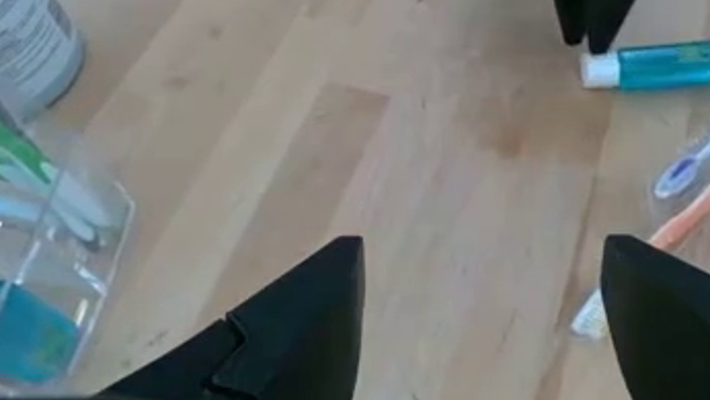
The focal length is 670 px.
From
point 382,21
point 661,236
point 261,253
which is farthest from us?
point 382,21

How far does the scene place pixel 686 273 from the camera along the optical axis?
0.086 meters

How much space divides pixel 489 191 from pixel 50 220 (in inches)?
9.50

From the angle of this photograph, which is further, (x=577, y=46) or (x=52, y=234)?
(x=577, y=46)

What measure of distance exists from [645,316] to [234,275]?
0.324 metres

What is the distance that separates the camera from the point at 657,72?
40.1cm

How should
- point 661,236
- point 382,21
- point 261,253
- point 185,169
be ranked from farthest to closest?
point 382,21 → point 185,169 → point 261,253 → point 661,236

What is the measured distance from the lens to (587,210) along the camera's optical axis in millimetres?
378

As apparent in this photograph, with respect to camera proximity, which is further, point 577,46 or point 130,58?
point 130,58

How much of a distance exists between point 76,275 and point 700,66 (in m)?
0.395

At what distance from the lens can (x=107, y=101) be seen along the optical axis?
473 mm

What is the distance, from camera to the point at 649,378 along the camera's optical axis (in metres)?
0.088

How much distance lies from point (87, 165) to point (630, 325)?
41.8cm

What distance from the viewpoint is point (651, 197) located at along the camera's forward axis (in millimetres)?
376

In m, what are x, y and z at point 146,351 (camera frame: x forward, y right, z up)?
(0.379, -0.111, -0.081)

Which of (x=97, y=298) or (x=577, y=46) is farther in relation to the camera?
(x=577, y=46)

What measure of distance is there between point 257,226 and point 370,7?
0.188 m

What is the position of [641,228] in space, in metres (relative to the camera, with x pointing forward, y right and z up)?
(0.367, 0.163, -0.017)

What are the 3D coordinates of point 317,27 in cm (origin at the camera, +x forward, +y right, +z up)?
(47.9, -2.7, 12.5)

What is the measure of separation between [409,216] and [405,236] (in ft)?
0.043

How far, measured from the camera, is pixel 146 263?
405 mm

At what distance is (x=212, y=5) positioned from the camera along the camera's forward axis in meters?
0.506

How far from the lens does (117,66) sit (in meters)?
0.487
